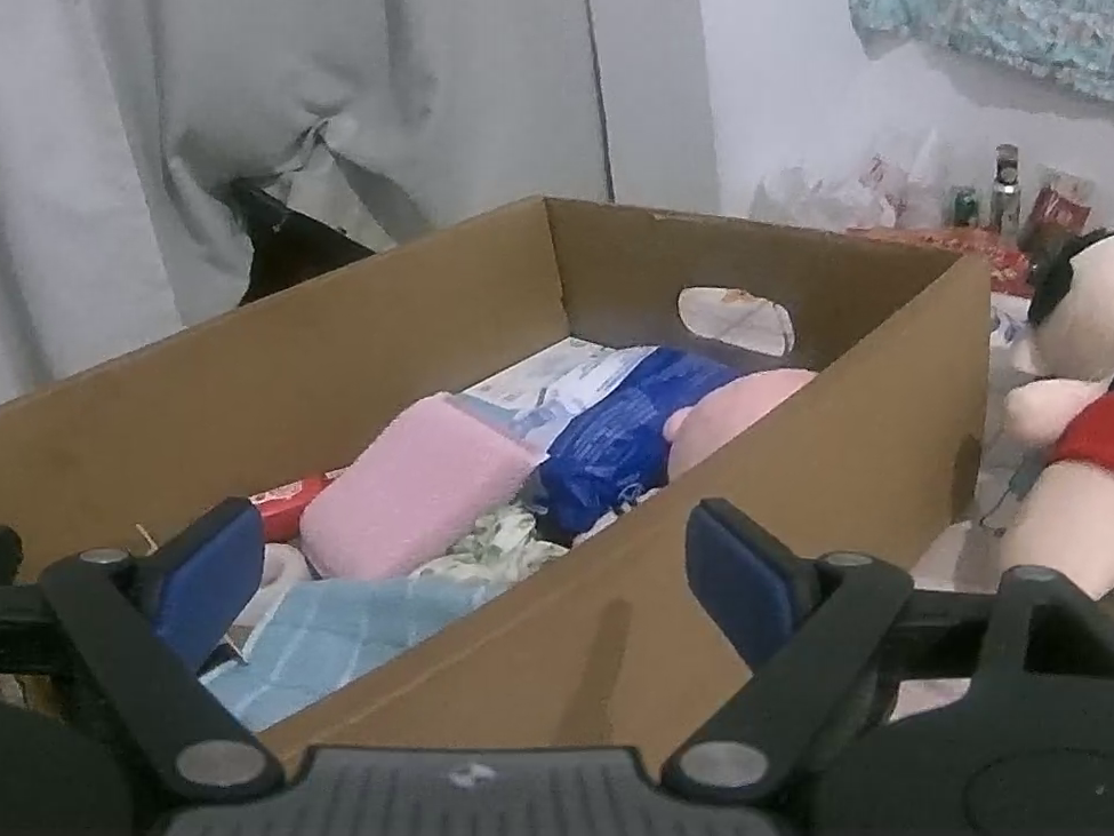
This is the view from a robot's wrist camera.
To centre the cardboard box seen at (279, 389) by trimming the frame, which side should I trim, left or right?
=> right
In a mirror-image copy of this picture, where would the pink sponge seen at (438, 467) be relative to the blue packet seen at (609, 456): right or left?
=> right
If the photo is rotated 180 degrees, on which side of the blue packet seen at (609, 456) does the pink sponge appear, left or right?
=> right
